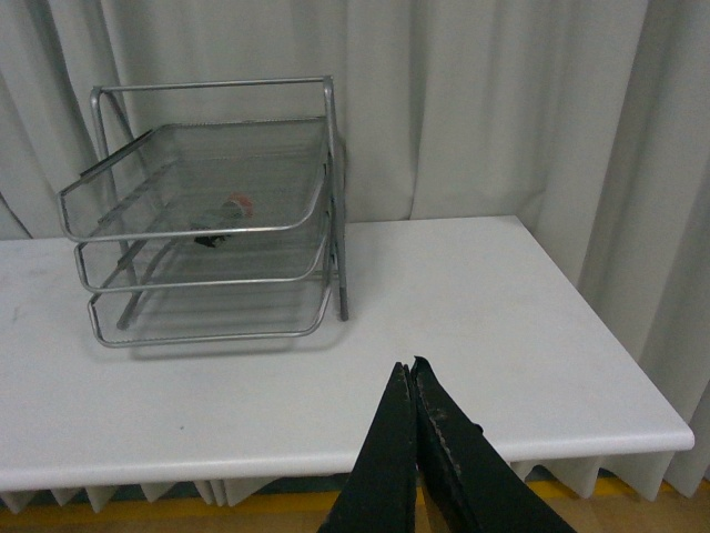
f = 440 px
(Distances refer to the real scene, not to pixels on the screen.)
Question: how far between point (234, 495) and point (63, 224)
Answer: 0.847 meters

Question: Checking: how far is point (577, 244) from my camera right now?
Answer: 0.719 meters

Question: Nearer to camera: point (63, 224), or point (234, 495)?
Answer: Point (63, 224)

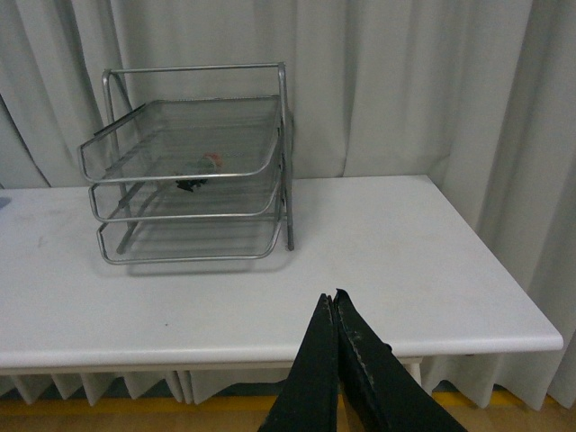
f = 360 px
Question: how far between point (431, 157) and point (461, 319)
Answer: 0.435 meters

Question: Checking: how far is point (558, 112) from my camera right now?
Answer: 0.653 meters

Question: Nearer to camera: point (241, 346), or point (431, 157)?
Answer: Point (241, 346)

